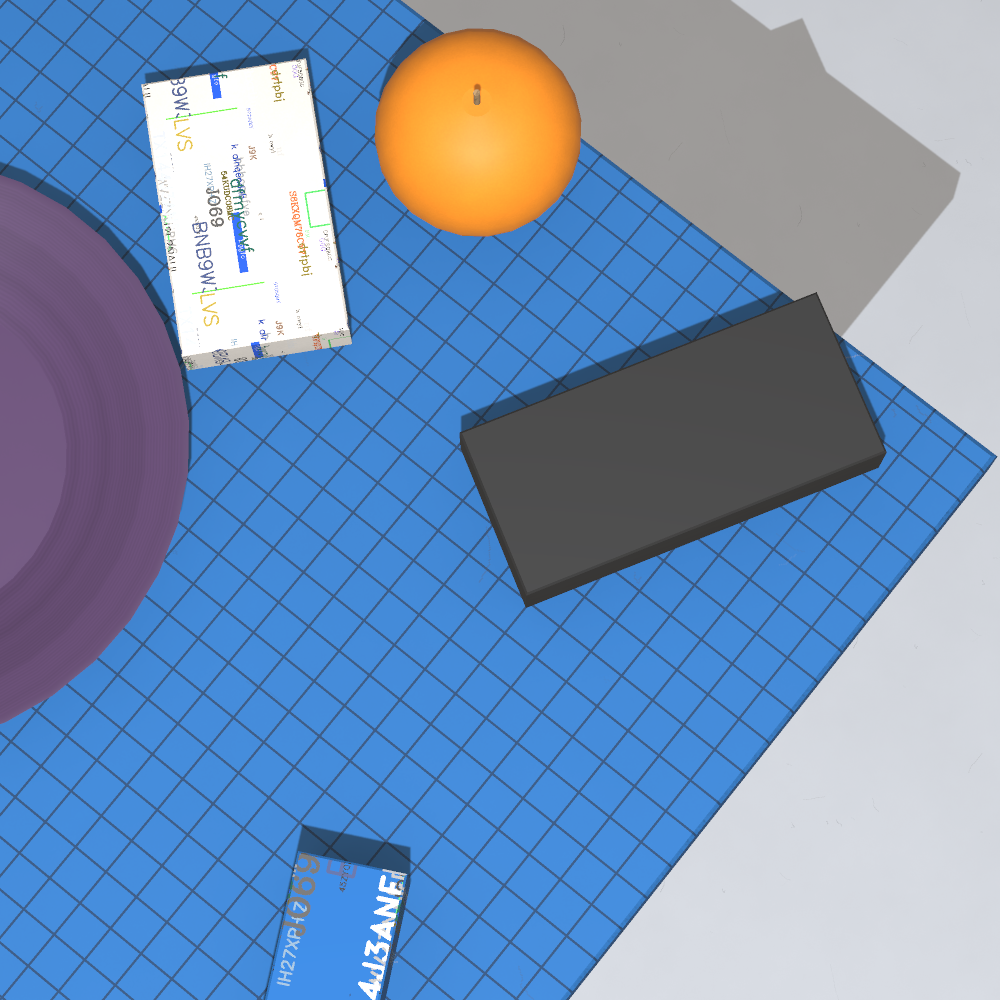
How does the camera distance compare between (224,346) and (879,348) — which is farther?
(879,348)

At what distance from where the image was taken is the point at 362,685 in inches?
45.75

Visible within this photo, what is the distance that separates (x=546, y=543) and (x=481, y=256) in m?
0.12

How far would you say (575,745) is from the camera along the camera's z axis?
3.796 ft

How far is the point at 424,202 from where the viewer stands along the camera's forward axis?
1150mm

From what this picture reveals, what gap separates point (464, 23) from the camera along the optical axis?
210.6 centimetres

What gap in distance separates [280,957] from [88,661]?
13.1 cm

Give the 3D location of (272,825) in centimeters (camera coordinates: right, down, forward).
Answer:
(-8.4, 12.0, 115.2)

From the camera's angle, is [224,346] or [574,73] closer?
[224,346]

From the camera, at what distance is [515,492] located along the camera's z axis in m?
1.15

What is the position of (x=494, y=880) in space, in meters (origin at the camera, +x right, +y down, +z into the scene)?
(-0.002, 0.139, 1.147)

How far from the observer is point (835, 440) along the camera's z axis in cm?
115.1

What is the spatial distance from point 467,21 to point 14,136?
36.74 inches

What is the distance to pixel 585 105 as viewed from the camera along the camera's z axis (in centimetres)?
209.4

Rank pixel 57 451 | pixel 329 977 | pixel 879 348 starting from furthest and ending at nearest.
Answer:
pixel 879 348 > pixel 57 451 > pixel 329 977

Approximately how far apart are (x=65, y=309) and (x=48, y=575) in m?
0.10

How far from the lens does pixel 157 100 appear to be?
3.885 feet

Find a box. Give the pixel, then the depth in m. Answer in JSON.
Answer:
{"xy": [246, 214], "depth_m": 1.175}
